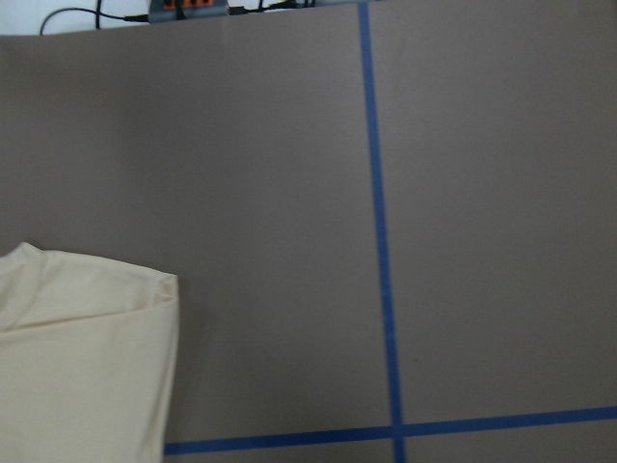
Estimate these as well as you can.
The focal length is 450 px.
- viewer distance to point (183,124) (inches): 16.5
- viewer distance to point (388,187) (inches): 16.0
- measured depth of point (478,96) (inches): 16.4
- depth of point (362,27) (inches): 16.9
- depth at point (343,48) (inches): 16.8
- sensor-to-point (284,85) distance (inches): 16.6
